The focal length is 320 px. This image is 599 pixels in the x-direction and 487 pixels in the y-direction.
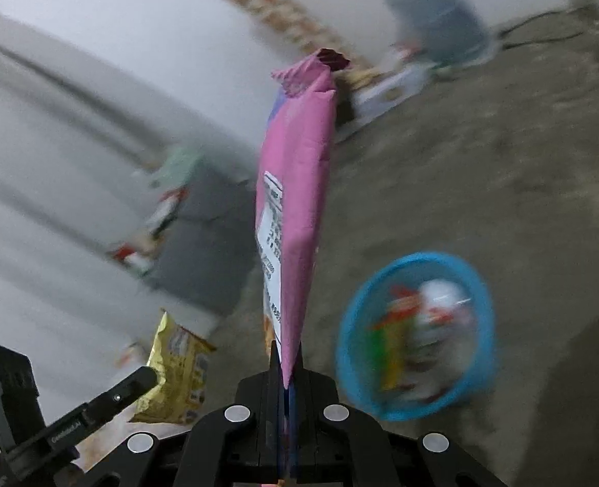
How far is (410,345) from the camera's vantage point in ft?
1.403

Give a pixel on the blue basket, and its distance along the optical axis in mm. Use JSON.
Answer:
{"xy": [417, 337], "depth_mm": 422}

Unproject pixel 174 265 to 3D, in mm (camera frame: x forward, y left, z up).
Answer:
(1174, 490, -82)

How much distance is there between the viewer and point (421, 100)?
1024mm

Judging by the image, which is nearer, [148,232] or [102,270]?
[102,270]

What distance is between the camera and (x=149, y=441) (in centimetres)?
6.0

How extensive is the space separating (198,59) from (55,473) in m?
1.465

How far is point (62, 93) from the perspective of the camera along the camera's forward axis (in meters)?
1.086

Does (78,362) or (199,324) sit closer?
(78,362)

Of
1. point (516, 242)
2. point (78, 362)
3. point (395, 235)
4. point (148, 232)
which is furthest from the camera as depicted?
point (148, 232)

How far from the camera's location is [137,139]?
1339 millimetres

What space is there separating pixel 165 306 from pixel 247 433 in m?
1.342

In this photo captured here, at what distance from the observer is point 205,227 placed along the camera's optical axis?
4.151 feet

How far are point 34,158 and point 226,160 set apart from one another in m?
0.937

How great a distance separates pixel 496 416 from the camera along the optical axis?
1.405 ft

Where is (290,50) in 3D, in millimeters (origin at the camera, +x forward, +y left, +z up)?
(1410, 37, 1000)

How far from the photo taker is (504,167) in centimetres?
64.9

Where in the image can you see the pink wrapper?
[294,204]

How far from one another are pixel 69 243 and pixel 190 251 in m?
0.532
